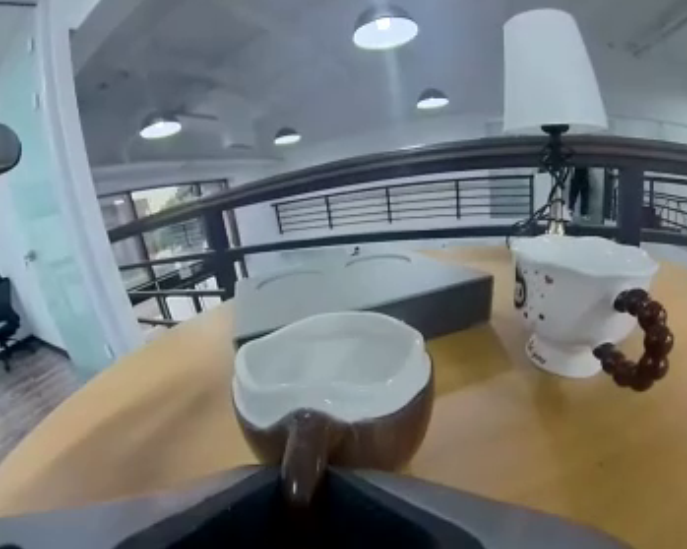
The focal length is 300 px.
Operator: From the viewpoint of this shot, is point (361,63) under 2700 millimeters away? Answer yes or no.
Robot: No
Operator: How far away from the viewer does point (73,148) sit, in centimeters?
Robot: 109.2 centimeters
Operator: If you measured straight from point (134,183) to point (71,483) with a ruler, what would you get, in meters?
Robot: 5.407 meters
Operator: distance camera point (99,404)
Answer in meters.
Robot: 0.219 meters
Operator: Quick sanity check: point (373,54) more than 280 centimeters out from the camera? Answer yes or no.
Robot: Yes
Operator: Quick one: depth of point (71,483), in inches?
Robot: 4.9 inches
